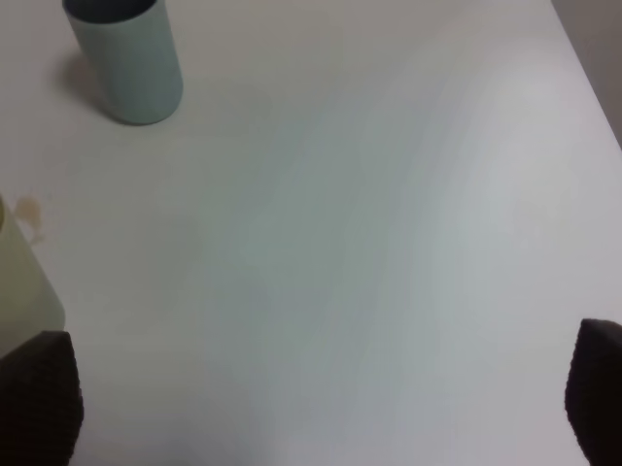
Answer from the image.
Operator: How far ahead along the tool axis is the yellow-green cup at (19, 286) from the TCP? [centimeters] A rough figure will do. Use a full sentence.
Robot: In the pointing direction, the distance still to close between the jaws and the yellow-green cup at (19, 286) is 17 centimetres.
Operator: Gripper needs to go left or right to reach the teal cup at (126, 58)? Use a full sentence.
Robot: Aligning the TCP with the teal cup at (126, 58) requires a shift to the left.
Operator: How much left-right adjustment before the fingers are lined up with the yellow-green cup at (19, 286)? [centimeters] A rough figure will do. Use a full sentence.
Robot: Centering the tool tip on the yellow-green cup at (19, 286) calls for a sideways translation of 15 centimetres to the left.
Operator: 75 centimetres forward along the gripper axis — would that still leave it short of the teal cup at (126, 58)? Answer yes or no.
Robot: No.
